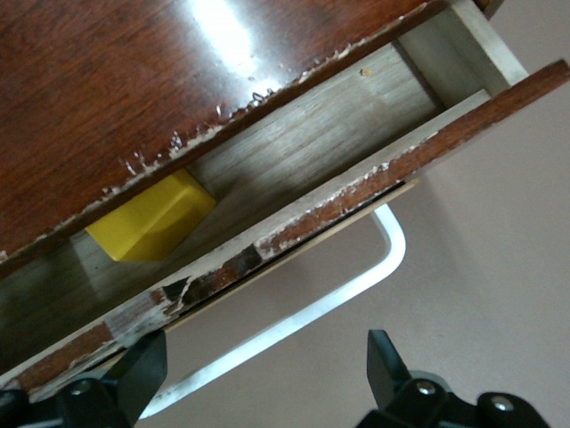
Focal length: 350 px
For the fingertips to be even with the drawer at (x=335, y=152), the arm must advance 57 mm.
From the end effector fingertips to the yellow block it is 83 mm.
Laterally, the drawer lies away from the gripper tips by 39 mm right.
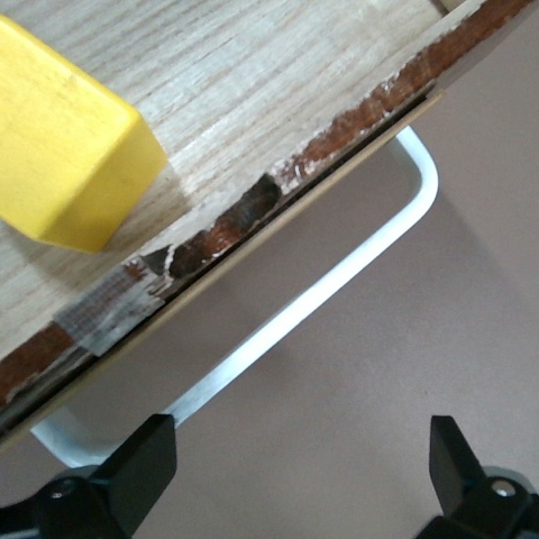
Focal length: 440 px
From the end effector fingertips to the yellow block it is 123 mm.
